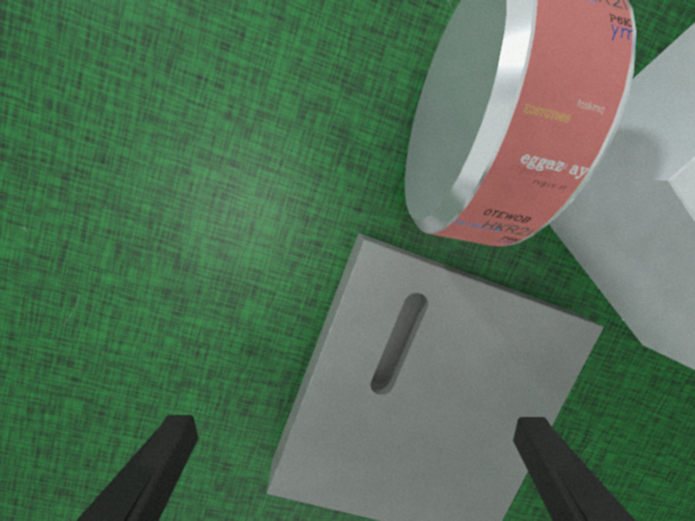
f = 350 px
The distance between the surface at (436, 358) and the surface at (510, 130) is 4.3 inches.
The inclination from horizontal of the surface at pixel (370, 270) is 0 deg.
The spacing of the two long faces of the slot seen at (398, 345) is 0.4 inches.
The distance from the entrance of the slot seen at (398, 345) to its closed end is 0.4 inches.
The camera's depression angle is 77 deg.
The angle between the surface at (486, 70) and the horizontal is 90 deg.
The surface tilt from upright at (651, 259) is 0 deg.
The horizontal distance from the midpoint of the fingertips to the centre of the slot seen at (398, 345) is 1.0 inches.
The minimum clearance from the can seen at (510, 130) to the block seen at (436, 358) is 0.6 inches.
